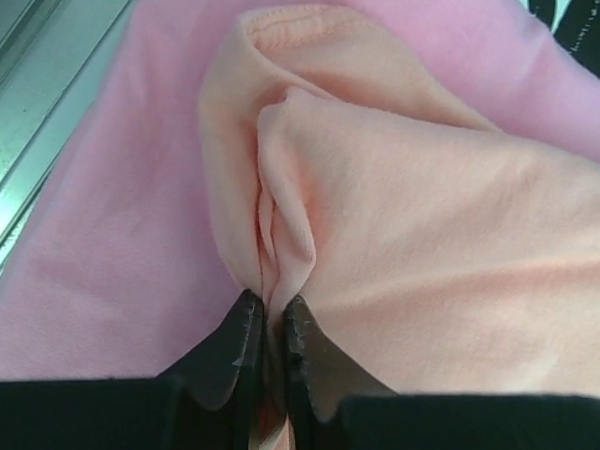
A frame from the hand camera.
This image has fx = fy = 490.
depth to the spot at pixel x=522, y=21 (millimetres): 158
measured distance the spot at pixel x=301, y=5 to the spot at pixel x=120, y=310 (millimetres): 95
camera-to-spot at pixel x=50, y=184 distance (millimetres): 128
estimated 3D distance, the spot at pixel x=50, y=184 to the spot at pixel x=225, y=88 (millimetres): 54
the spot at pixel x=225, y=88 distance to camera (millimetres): 122
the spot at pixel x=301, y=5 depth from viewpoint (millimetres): 128
